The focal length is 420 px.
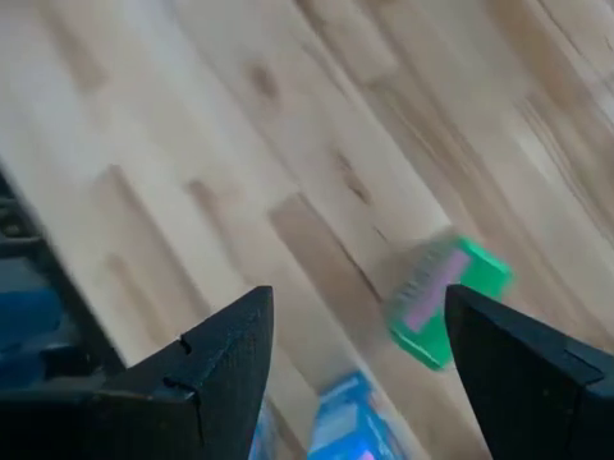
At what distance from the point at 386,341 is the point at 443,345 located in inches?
5.14

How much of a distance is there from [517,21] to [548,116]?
9.0cm

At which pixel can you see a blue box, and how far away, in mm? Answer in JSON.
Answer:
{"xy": [348, 415], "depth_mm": 274}

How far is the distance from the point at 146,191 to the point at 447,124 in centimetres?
28.1

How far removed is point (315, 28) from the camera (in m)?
0.379

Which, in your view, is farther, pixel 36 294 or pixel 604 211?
pixel 36 294

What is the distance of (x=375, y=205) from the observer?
0.367m

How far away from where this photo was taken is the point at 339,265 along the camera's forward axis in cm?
36.9

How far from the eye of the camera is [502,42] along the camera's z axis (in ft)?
1.178

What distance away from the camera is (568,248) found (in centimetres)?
34.7

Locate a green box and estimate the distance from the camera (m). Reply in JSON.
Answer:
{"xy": [431, 335], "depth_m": 0.235}

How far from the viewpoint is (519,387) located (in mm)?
70

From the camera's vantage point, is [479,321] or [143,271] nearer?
[479,321]

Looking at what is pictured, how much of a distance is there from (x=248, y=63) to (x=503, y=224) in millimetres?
272

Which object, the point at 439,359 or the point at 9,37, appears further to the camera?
the point at 9,37

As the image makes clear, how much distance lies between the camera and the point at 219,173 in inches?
15.13

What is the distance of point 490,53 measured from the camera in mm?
360

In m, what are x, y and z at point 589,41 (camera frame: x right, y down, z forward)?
(0.248, -0.166, 0.350)

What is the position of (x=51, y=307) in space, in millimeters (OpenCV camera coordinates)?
(-237, 72, 394)
